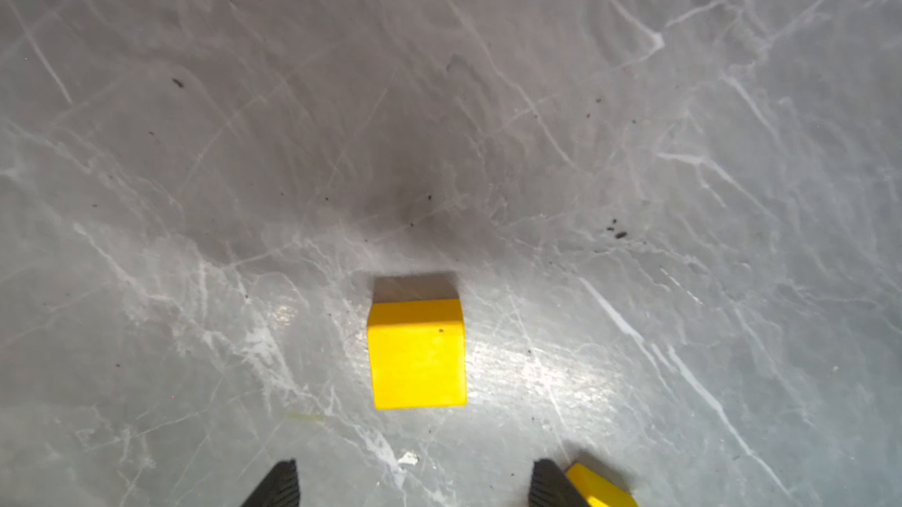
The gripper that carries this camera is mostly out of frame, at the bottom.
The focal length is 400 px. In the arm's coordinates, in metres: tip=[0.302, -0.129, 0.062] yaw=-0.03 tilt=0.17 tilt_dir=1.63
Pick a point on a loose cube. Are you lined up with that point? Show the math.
Loose cube: at (415, 352)
Going straight down, the gripper lands at: (413, 393)
Gap right in the image ≈ 0.001 m
Gap up in the image ≈ 0.015 m
Image right, in the arm's axes = (cos(yaw), sin(yaw)) = (cos(-0.03), sin(-0.03)) = (1.000, -0.030)
Image up, in the arm's axes = (-sin(yaw), cos(yaw)) = (0.030, 1.000)
Move = gap right · image right + gap up · image up = 0.001 · (1.000, -0.030) + 0.015 · (0.030, 1.000) = (0.001, 0.015) m
New position = tip + move = (0.302, -0.129) + (0.001, 0.015) = (0.303, -0.114) m
Length of the move = √(0.001² + 0.015²) = 0.015 m
Lined up (within 0.02 m)? 0.015 < 0.02, so yes
